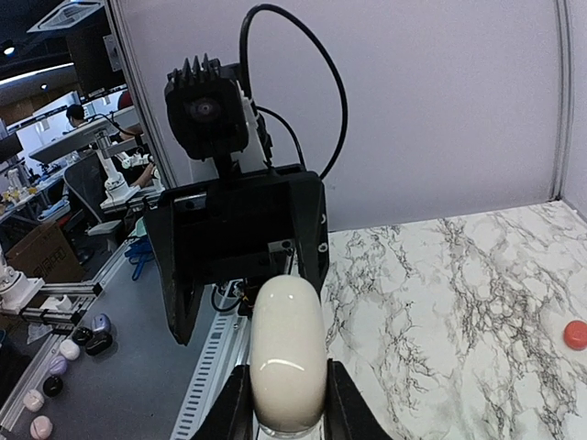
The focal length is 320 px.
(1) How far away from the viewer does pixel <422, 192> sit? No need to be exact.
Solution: 72 centimetres
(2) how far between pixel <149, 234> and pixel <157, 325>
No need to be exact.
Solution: 48 centimetres
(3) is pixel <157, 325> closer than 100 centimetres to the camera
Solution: Yep
